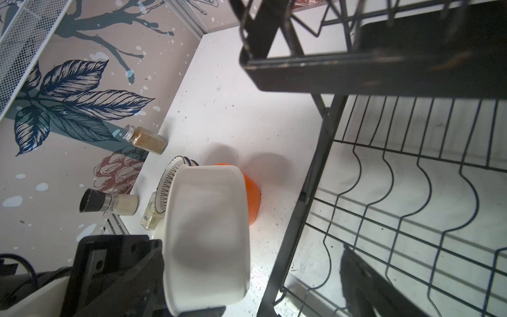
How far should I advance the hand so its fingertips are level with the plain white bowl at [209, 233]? In the pointing direction, the distance still to close between the jaws and the plain white bowl at [209, 233] is 0.018m.
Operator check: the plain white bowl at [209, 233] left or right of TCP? To bring the tool in line with the plain white bowl at [209, 233], nudge it left.
